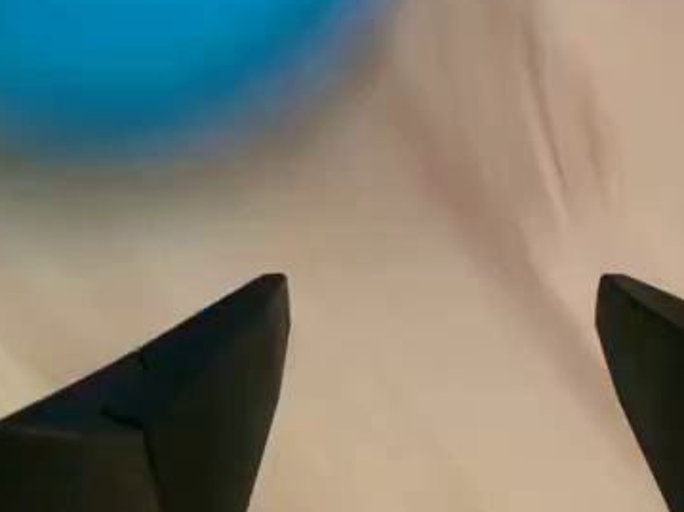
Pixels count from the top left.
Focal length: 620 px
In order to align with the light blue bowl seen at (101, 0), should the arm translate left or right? left
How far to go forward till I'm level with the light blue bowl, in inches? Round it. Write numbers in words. three inches
